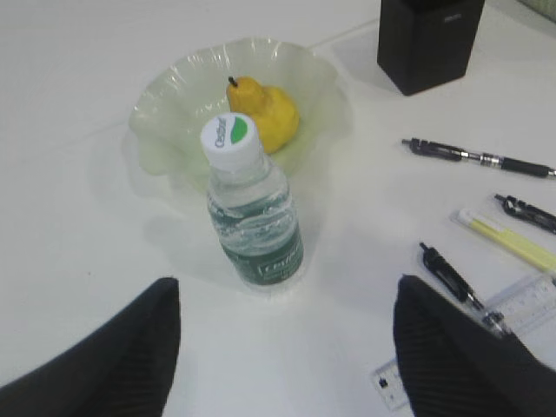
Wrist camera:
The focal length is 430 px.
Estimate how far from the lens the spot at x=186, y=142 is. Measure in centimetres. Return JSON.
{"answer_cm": 47.7}
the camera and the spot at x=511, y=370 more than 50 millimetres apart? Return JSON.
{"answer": true}
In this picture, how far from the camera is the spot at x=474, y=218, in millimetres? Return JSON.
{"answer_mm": 370}
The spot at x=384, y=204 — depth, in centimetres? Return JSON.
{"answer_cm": 40.3}
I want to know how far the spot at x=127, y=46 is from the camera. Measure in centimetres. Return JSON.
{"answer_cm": 61.2}
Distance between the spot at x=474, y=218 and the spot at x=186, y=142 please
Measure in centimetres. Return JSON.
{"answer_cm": 30.2}
